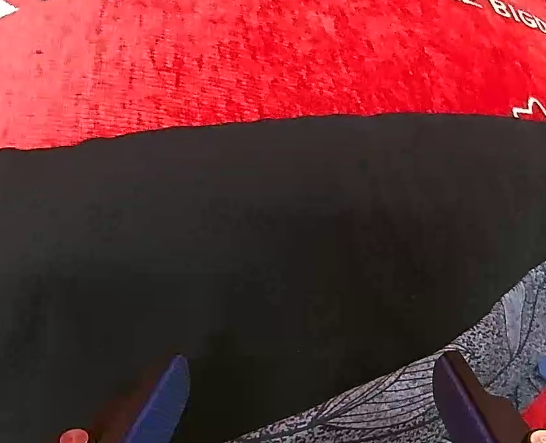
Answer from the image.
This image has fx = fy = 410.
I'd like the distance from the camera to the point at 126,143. 16.7 cm
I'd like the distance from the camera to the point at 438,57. 27.0 cm
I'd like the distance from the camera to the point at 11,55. 18.8 cm
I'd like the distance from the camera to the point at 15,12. 19.4 cm
